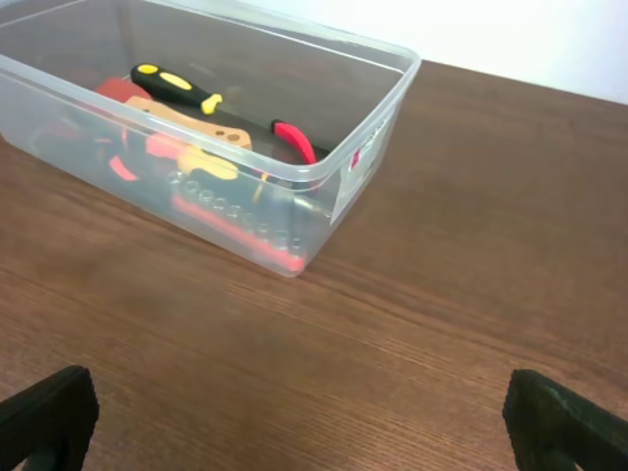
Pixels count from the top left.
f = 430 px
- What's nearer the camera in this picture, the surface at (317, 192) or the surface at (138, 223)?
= surface at (317, 192)
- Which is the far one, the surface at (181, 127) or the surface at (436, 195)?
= surface at (436, 195)
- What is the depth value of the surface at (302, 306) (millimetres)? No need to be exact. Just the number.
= 273
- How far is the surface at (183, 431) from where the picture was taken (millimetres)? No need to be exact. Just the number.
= 213
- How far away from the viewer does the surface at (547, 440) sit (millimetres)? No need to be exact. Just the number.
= 82
